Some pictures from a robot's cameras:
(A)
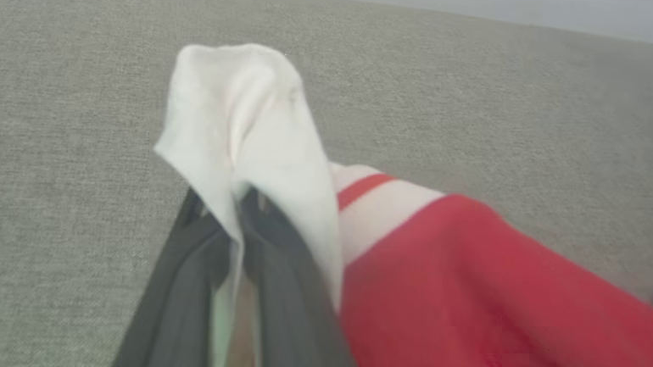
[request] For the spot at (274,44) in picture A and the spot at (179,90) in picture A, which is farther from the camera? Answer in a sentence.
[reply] Between the spot at (274,44) in picture A and the spot at (179,90) in picture A, the one lying at greater depth is the spot at (274,44) in picture A.
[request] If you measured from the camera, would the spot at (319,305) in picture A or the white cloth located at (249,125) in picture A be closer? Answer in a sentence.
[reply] Comparing how far the spot at (319,305) in picture A and the white cloth located at (249,125) in picture A are from the camera, the nearer is the spot at (319,305) in picture A.
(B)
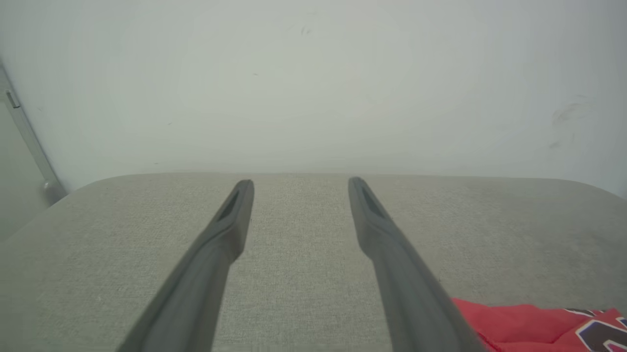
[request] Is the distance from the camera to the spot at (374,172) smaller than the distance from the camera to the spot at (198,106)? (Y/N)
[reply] N.
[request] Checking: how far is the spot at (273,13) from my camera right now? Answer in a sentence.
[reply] The camera sees the spot at (273,13) at a depth of 48.2 centimetres.
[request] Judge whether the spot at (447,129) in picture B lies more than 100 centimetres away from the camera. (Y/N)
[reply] N.
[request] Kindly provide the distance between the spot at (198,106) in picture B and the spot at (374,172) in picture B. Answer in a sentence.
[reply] The real-world distance between the spot at (198,106) in picture B and the spot at (374,172) in picture B is approximately 48.1 centimetres.
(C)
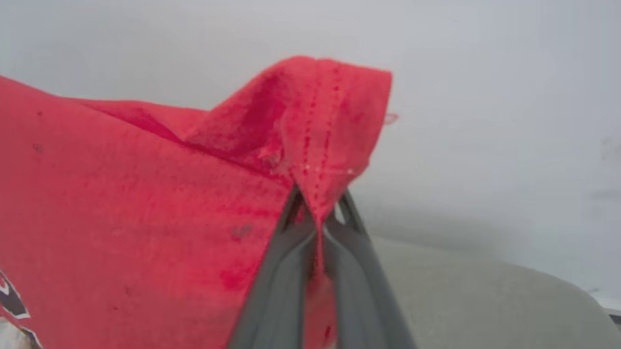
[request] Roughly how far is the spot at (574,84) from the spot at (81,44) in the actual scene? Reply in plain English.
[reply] Straight-line distance, the spot at (574,84) to the spot at (81,44): 63.0 centimetres.
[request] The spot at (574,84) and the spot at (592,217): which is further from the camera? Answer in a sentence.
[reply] Between the spot at (574,84) and the spot at (592,217), the one lying at greater depth is the spot at (592,217).
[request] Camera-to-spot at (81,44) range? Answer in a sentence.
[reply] The estimated depth of the spot at (81,44) from the camera is 44.5 centimetres.
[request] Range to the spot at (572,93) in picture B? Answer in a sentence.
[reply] The spot at (572,93) in picture B has a depth from the camera of 60.2 centimetres.
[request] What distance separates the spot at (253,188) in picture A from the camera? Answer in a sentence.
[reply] The depth of the spot at (253,188) in picture A is 8.1 centimetres.
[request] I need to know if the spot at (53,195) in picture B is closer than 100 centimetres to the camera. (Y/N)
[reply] Y.
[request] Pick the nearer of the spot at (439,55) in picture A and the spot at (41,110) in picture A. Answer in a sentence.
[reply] Between the spot at (41,110) in picture A and the spot at (439,55) in picture A, the nearer to the camera turns out to be the spot at (41,110) in picture A.
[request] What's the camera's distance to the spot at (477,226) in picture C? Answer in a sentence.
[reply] The spot at (477,226) in picture C has a depth from the camera of 55.7 centimetres.
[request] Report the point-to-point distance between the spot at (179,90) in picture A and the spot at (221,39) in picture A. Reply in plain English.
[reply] Straight-line distance, the spot at (179,90) in picture A to the spot at (221,39) in picture A: 18.6 centimetres.
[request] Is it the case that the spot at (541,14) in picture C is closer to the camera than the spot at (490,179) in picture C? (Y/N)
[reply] Y.
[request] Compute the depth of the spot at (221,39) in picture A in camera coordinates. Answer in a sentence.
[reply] Seen from the camera, the spot at (221,39) in picture A lies at a depth of 25.4 centimetres.
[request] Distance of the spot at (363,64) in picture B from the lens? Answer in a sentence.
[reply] The spot at (363,64) in picture B has a depth from the camera of 53.8 centimetres.
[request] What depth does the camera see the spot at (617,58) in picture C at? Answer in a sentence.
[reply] The spot at (617,58) in picture C sits 34.4 centimetres from the camera.
